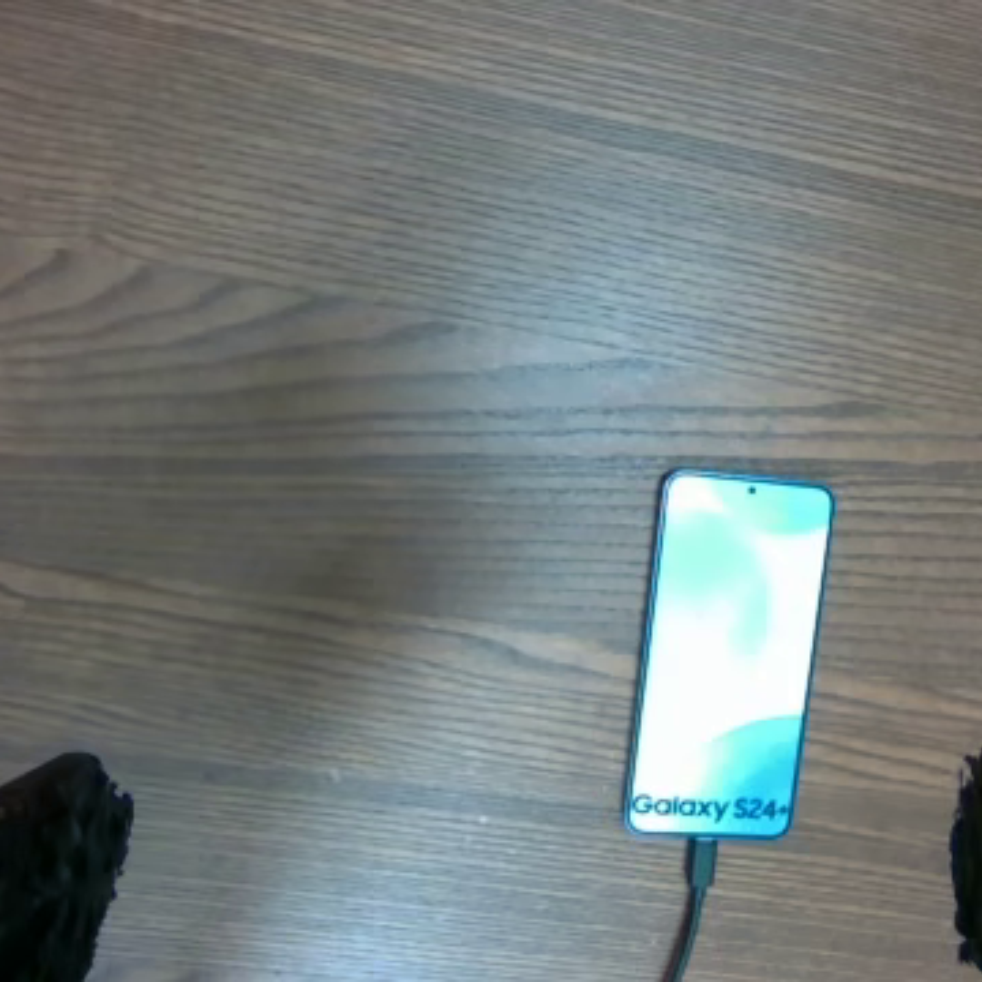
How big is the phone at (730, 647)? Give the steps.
Real size ~ 15.7 cm
Edges: (708, 835), (751, 478)
Apparent size = sqrt((751 - 708)**2 + (835 - 478)**2) = 360 px
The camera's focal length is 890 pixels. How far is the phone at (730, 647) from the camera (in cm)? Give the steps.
Distance = focal length * real size / apparent size = 890 * 15.7 / 360 = 38.8 cm
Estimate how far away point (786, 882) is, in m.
0.403
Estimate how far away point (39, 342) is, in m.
0.336
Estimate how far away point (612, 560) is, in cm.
37.6
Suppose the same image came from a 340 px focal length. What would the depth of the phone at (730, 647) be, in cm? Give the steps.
Distance = focal length * real size / apparent size = 340 * 15.7 / 360 = 14.8 cm
